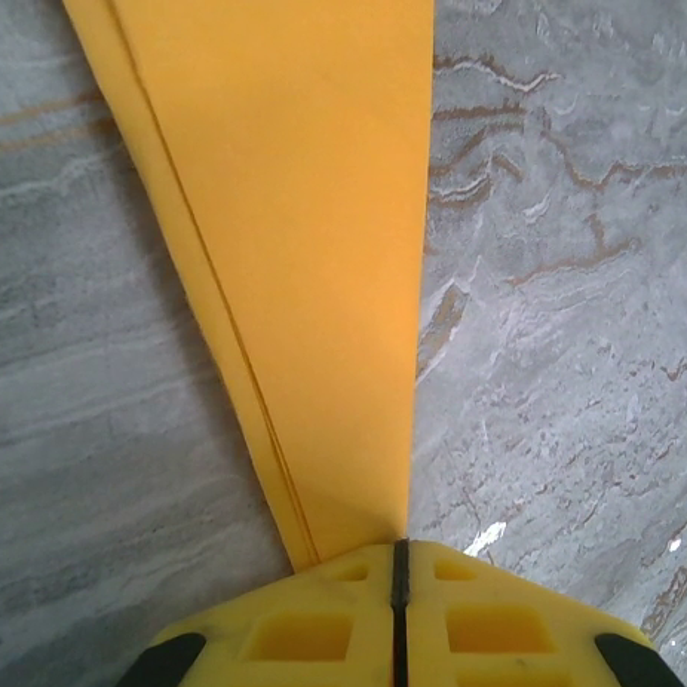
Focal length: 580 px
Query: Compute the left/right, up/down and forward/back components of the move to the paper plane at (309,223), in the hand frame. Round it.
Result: 1 centimeter left, 5 centimeters up and 1 centimeter forward
